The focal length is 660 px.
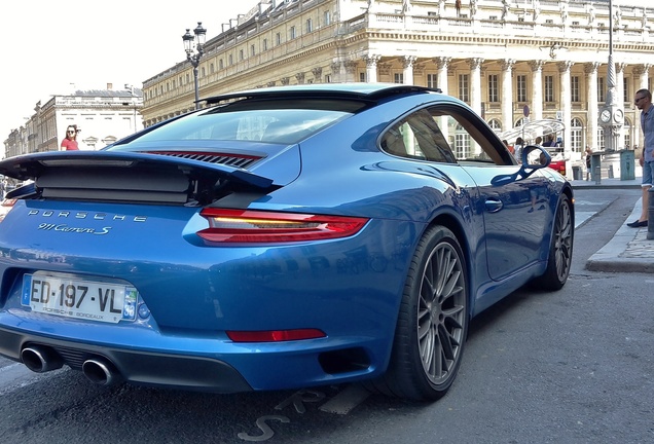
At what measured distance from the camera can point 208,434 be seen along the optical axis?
105 inches

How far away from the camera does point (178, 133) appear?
3.32 meters

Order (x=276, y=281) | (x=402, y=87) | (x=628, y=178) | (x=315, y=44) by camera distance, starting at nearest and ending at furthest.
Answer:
(x=276, y=281)
(x=402, y=87)
(x=628, y=178)
(x=315, y=44)

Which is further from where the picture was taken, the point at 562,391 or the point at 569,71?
the point at 569,71

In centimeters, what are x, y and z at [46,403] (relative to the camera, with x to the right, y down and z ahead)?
(-132, 86, 311)

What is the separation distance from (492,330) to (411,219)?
172 centimetres

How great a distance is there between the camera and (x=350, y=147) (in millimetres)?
2838

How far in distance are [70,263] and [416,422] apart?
1.51m

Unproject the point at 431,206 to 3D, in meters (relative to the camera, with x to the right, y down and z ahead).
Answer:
(0.46, -0.07, 2.92)

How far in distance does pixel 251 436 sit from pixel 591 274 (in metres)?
4.44

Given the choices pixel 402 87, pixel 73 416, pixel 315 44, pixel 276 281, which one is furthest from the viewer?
pixel 315 44

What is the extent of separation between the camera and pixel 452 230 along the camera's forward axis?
324 centimetres

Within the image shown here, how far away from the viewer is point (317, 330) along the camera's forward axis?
238cm

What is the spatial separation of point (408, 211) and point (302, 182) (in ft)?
1.71

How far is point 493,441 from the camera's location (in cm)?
253

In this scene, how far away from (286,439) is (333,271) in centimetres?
73

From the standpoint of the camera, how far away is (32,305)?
8.54 ft

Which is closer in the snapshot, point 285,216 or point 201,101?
point 285,216

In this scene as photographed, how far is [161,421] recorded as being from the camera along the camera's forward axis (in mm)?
2811

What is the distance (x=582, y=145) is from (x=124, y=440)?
83092 mm

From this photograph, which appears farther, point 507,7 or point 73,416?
point 507,7

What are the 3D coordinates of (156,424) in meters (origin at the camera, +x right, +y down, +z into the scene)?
(-0.72, 0.86, 2.77)

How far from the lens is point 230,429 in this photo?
2711mm
